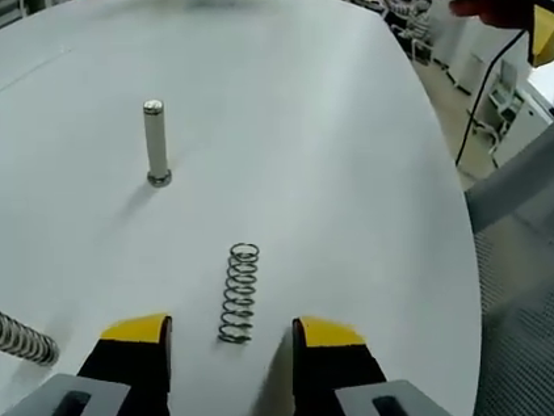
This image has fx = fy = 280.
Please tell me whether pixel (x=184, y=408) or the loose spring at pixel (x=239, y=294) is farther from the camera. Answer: the loose spring at pixel (x=239, y=294)
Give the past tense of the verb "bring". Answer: It's "brought".
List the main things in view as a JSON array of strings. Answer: ["white table", "upright metal pin", "thin coil spring", "coiled piece at the left edge", "gripper fingers with yellow tips", "black cable", "chairs in the background"]
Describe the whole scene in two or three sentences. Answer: A gripper with two black, yellow-tipped fingers is above a smooth white table. A metal pin stands upright on the table, with a thin coil spring nearer the gripper and another coiled piece at the left edge. Beyond the table, part of a room with chairs and white furniture can be seen.
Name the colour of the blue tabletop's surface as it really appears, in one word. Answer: White
